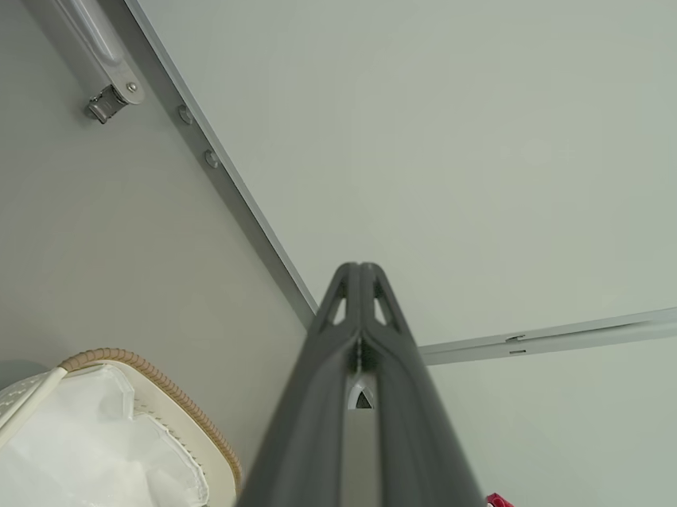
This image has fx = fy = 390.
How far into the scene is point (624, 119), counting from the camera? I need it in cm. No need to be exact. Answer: 54
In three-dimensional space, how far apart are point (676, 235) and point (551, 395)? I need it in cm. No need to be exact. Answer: 48
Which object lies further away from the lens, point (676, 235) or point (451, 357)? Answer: point (451, 357)
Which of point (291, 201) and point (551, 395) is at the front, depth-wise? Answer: point (291, 201)
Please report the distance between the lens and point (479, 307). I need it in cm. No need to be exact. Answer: 80
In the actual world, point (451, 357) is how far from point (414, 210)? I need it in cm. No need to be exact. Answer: 41
